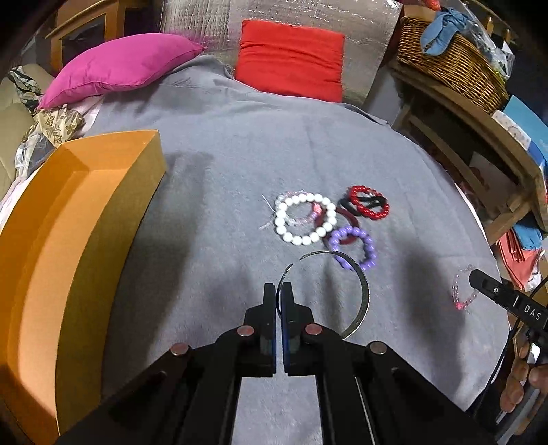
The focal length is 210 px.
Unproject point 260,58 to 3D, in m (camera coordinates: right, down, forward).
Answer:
(-0.047, -0.624, 0.547)

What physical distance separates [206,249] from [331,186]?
17.8 centimetres

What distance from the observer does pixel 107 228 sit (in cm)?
13.3

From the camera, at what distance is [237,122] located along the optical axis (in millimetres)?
351

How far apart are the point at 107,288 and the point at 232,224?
0.139 metres

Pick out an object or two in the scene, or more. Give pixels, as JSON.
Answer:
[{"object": "wicker basket", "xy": [449, 65]}, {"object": "white bead bracelet", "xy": [304, 218]}, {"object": "purple bead bracelet", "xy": [356, 246]}, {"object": "silver bangle", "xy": [363, 289]}, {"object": "pink pillow", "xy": [120, 68]}, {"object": "red bead bracelet", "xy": [370, 202]}]

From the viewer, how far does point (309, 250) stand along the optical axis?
0.208m

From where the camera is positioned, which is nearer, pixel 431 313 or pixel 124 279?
pixel 124 279

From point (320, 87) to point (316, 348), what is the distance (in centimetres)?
78.5

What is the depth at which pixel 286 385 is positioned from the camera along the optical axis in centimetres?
13.4

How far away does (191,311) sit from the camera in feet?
0.514

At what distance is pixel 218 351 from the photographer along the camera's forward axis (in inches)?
2.57

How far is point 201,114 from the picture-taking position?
367mm

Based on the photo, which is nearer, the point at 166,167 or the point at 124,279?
the point at 124,279

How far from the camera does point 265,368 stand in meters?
0.066

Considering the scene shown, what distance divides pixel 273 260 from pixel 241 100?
0.419 meters

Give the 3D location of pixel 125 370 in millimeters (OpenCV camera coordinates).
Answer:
(-121, 111, 113)

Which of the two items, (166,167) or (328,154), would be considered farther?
(328,154)
